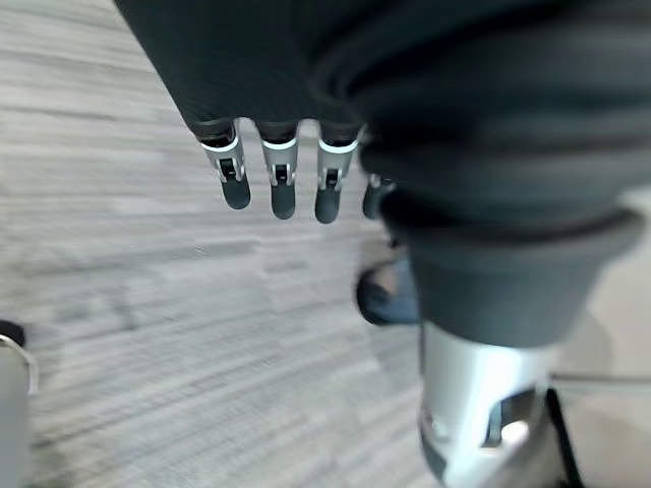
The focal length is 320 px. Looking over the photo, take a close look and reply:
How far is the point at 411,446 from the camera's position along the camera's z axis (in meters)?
0.766

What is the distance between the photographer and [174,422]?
52.6 centimetres

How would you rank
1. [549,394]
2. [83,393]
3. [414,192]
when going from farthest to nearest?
1. [549,394]
2. [83,393]
3. [414,192]

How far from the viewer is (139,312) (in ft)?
1.730

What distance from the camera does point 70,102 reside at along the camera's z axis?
1.729 ft

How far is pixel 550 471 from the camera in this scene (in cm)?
104.8

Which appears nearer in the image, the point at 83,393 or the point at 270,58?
the point at 270,58

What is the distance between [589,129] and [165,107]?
71.6cm

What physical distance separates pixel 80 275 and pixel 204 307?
0.190 metres

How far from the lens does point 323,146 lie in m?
0.137

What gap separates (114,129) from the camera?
1.813ft

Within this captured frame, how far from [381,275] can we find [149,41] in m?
0.758

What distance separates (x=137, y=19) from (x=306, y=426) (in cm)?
69.1

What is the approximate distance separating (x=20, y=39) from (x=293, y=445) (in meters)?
0.846

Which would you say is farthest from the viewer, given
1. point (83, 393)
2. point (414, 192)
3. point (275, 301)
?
point (275, 301)

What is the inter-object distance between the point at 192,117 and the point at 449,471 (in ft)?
0.448

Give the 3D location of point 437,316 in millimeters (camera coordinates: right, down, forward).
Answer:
(22, 11, 67)

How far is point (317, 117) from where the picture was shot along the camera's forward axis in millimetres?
92

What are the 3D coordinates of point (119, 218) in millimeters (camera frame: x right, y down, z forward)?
(-355, -74, 535)

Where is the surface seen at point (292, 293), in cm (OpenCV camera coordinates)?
(-8.4, 6.6, 67.4)

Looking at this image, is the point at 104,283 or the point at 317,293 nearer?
the point at 104,283

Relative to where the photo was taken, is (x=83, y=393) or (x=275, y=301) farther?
(x=275, y=301)

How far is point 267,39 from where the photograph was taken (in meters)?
0.061
